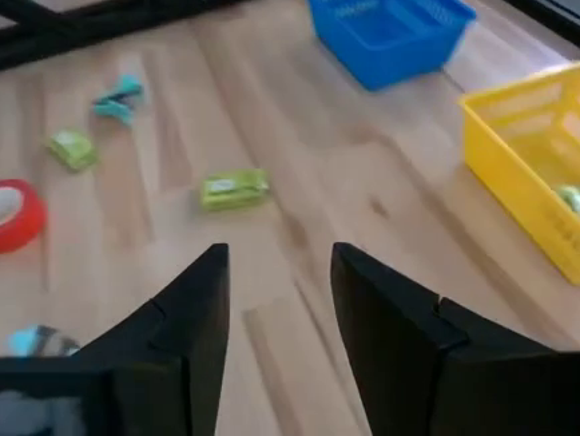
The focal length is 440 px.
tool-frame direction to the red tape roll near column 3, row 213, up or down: down
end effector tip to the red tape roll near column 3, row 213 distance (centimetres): 34
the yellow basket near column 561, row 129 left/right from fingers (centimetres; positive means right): 25
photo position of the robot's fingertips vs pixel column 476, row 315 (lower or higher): higher
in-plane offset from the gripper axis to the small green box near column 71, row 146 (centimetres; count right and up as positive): (-18, -4)
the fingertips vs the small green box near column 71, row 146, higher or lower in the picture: lower
